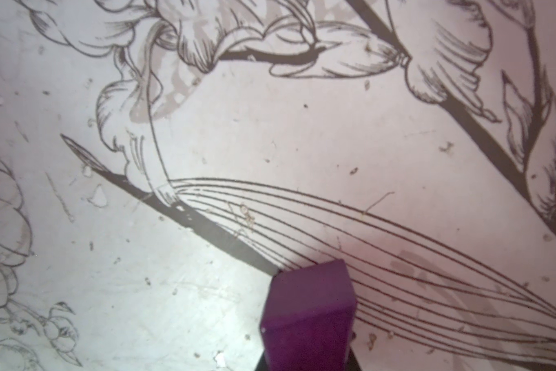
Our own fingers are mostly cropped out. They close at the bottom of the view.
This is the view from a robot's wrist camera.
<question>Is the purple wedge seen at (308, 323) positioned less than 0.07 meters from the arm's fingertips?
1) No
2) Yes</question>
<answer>2) Yes</answer>
